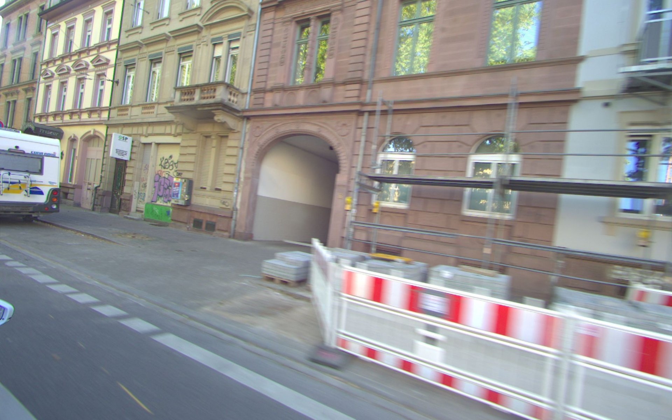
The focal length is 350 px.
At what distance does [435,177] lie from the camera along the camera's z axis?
7.61 metres

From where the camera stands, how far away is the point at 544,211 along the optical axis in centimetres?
773

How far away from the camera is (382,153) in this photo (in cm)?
1011

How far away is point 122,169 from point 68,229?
26.2 ft

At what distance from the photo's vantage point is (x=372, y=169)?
8.76 m

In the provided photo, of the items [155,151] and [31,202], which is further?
[155,151]

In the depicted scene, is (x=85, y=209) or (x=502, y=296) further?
(x=85, y=209)

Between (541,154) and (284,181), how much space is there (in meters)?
9.63

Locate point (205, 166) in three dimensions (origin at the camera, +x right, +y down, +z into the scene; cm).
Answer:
(-543, -210, 1423)

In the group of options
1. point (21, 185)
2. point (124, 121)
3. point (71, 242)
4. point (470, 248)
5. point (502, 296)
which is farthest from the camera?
point (124, 121)

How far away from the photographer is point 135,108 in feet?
55.8

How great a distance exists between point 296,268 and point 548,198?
18.8ft

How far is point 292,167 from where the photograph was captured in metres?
14.5

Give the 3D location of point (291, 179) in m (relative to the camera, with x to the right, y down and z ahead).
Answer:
(-1.94, -1.61, 14.58)

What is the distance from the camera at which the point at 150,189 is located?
1623cm

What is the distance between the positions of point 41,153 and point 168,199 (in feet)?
16.9

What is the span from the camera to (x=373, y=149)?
10042 millimetres

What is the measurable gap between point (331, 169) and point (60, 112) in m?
17.9

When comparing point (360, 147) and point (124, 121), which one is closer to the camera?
point (360, 147)

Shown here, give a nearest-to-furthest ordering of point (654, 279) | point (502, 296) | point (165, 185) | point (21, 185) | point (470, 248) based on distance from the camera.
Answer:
point (502, 296) < point (654, 279) < point (470, 248) < point (21, 185) < point (165, 185)

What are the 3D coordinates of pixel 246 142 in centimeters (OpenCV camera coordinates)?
(-340, -274, 1286)

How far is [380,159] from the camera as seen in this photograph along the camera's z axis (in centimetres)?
1017

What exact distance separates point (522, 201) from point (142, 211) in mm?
16140
